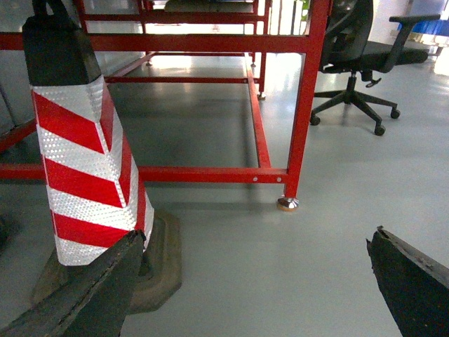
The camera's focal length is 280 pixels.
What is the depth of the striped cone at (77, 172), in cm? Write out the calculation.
Actual size ≈ 20.0 cm
Edge pixels: (46, 177), (135, 163)
Size in the image = √((135 − 46)² + (177 − 163)²) = 90 px
Depth = focal length × actual size / size in the image = 280 × 20.0 / 90 = 62.2 cm
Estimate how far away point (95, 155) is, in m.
0.579
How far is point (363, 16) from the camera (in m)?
1.385
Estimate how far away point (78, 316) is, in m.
0.069
